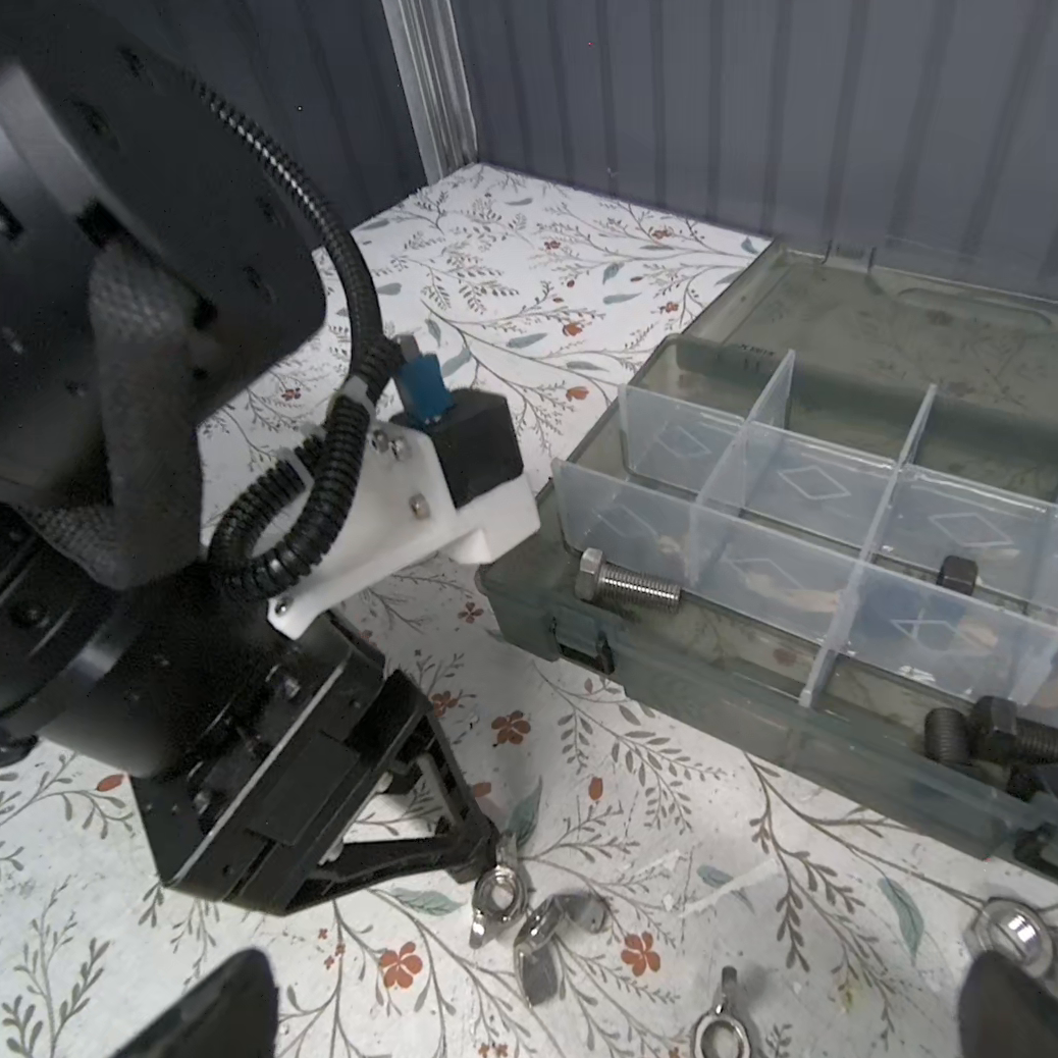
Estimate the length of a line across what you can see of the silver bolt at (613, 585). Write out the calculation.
True size ≈ 4.9 cm
Opposite edges: (578, 571), (675, 610)
Size in pixels = √((675 - 578)² + (610 - 571)²) = 105 px
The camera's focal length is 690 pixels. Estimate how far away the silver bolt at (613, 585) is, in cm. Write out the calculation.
Depth = focal length × true size / size in pixels = 690 × 4.9 / 105 = 32.2 cm
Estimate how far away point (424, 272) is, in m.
0.57
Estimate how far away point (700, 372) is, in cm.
40.5
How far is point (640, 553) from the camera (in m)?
0.34
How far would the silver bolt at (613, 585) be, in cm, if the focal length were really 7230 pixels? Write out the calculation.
Depth = focal length × true size / size in pixels = 7230 × 4.9 / 105 = 337.4 cm
